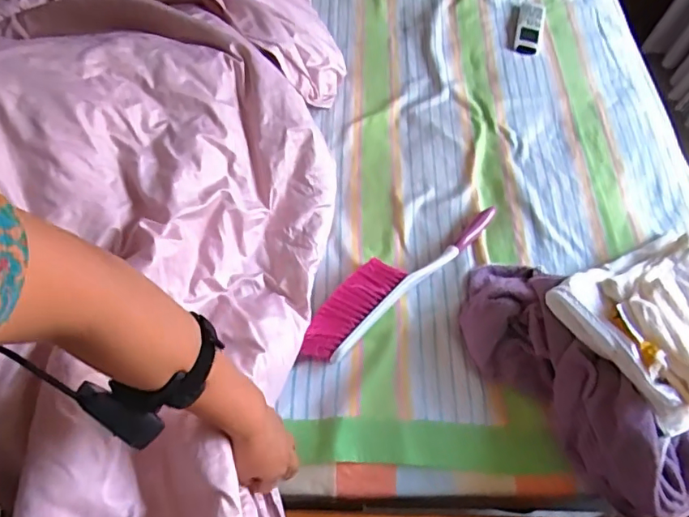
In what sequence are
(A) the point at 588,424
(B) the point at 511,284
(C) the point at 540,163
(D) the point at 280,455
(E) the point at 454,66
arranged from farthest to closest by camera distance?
(E) the point at 454,66, (C) the point at 540,163, (B) the point at 511,284, (A) the point at 588,424, (D) the point at 280,455

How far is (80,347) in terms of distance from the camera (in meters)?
0.35

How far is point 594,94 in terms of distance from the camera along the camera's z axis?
39.97 inches

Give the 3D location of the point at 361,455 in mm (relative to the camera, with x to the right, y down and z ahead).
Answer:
(22, 249, 649)

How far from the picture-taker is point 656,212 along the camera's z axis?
883 mm

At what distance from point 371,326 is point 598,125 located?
2.026ft

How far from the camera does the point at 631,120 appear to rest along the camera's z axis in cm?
98.2

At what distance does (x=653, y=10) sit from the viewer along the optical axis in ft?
6.91

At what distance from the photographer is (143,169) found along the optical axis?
0.61 meters

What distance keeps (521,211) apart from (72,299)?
0.72 metres

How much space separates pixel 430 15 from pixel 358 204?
53.7cm

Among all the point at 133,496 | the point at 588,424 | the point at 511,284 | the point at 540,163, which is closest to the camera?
the point at 133,496

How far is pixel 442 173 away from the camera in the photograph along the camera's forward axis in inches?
35.47

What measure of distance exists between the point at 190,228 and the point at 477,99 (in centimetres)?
64.2

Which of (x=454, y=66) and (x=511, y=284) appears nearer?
(x=511, y=284)

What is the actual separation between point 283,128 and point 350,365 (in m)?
0.34

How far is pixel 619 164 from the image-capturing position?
0.92 meters

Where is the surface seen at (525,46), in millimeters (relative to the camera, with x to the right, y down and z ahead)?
(378, -442, 1068)

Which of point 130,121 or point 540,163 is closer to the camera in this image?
point 130,121

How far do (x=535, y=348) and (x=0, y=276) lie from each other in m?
0.62

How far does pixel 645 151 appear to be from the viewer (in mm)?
944

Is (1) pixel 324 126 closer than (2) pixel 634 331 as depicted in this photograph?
No

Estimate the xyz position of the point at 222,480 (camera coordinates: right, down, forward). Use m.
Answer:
(-0.111, 0.202, 0.465)
